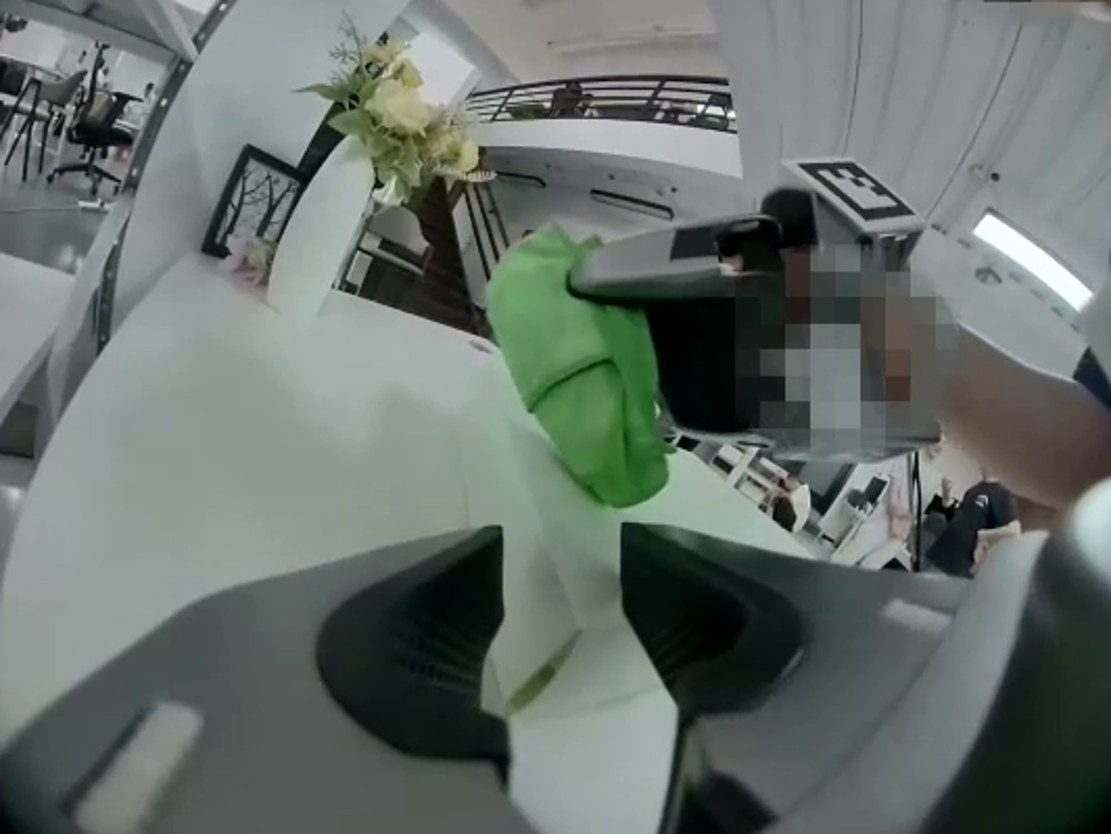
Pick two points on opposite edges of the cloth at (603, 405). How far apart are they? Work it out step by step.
Actual size ≈ 17.2 cm
Endpoints: (531, 237), (644, 500)
Size in the image = sqrt((644 - 531)^2 + (500 - 237)^2) = 286 px
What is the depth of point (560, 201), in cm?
426.2
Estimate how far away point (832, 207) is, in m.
0.107
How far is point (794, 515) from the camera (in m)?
2.983
